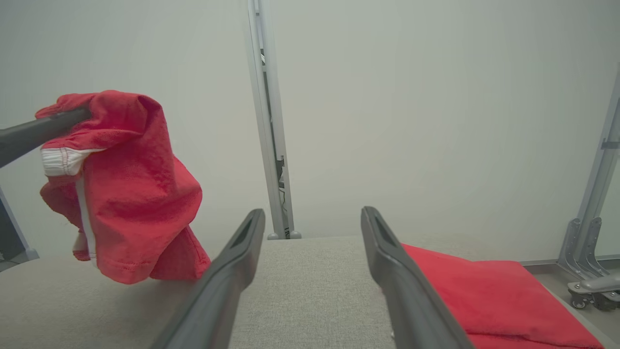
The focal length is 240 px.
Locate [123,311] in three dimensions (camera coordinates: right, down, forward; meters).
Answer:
(-0.258, 0.163, 0.321)

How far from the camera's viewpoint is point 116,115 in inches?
8.34

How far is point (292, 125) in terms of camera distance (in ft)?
2.293

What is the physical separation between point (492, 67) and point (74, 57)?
1.159 metres

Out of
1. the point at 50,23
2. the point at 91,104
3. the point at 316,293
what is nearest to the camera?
the point at 91,104

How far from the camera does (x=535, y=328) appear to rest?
23.1cm

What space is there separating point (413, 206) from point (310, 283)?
0.520 m

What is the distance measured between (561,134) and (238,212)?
98.8 cm

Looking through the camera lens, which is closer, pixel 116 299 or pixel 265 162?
pixel 116 299

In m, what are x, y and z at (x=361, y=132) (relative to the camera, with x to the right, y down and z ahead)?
(0.148, -0.178, 0.692)

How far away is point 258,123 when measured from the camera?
27.42 inches

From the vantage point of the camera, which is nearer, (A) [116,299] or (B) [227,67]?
(A) [116,299]

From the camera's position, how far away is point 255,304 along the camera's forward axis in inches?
12.45

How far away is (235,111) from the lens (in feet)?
2.254

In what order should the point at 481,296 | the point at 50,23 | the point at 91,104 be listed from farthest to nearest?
the point at 50,23
the point at 481,296
the point at 91,104

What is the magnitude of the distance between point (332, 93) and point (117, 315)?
652 mm

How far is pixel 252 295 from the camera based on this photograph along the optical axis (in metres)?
0.333

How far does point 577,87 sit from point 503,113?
0.684 ft

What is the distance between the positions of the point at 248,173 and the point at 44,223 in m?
0.777

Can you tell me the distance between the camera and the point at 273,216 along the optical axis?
2.580ft

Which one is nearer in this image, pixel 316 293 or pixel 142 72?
pixel 316 293

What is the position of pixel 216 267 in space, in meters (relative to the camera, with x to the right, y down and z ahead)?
(-0.030, 0.024, 0.076)

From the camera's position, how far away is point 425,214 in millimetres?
754
